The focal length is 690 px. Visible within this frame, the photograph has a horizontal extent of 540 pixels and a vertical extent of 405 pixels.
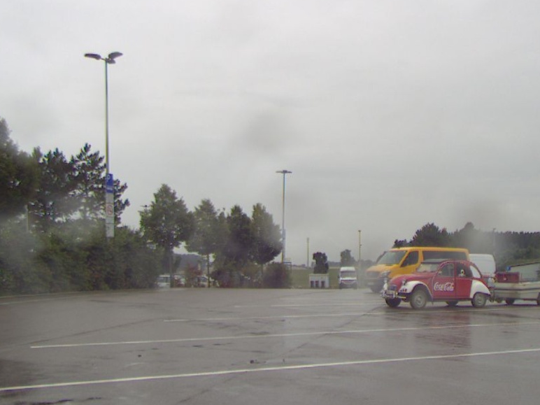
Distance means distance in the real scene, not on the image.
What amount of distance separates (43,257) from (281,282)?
3338cm

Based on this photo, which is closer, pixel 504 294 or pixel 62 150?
pixel 504 294

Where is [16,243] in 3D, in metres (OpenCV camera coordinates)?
(-9.45, 1.47, 25.71)

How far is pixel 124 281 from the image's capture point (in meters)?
32.5

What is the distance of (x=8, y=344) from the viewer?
35.8ft

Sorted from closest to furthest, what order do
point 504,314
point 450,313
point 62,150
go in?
point 450,313
point 504,314
point 62,150

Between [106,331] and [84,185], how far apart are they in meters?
49.1

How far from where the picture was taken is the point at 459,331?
70.3 ft

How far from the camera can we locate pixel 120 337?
11.9 metres

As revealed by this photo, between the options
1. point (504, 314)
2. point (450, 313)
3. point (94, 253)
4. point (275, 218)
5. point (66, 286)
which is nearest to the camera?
point (450, 313)

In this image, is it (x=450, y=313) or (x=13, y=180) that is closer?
(x=450, y=313)

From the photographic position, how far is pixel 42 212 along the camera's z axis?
56778 mm

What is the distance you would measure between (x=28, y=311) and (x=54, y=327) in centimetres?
340

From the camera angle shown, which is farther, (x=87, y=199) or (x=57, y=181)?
(x=87, y=199)

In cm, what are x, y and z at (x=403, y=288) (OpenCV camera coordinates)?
(406, 253, 2088)

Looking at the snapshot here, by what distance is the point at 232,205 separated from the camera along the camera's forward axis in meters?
49.8

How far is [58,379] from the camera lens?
7975 millimetres

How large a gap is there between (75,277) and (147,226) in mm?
6766

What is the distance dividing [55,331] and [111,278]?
18430 mm

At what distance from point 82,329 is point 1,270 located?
41.0 feet

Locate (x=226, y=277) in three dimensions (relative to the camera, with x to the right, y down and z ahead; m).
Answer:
(-2.86, 4.85, 45.74)

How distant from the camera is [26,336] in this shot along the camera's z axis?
11.9m

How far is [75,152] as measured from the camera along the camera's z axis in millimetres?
61038
